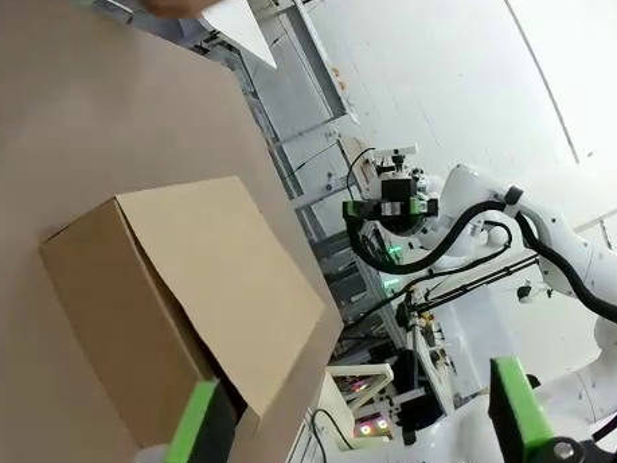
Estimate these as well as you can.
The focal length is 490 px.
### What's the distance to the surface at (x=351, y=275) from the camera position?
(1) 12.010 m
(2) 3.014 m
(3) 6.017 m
(2) 3.014 m

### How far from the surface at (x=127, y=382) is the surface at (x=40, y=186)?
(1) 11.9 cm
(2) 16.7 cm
(2) 16.7 cm

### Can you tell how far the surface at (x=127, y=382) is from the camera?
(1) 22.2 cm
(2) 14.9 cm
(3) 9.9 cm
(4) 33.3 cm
(4) 33.3 cm

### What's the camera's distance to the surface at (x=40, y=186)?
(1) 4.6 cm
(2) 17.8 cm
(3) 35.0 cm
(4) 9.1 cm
(3) 35.0 cm

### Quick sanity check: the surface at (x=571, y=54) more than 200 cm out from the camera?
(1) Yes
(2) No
(1) Yes

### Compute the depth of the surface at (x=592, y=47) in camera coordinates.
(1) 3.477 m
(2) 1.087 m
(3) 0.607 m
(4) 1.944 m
(1) 3.477 m

